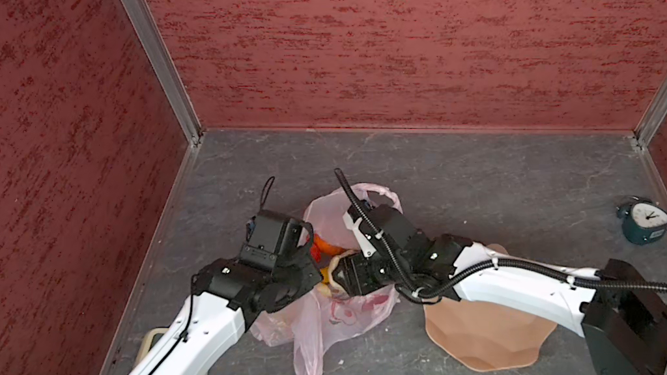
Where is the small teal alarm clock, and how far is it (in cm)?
(645, 221), 101.8 cm
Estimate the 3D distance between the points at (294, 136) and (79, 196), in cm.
51.4
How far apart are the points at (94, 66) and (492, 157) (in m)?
0.87
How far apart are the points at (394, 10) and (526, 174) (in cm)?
49.9
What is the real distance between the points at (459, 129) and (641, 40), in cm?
47.4
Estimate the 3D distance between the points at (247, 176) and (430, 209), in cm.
45.6
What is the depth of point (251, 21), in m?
1.02
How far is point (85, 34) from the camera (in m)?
0.85
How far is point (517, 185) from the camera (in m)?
1.13
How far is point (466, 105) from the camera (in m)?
1.21
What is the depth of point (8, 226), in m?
0.68
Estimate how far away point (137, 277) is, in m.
1.02
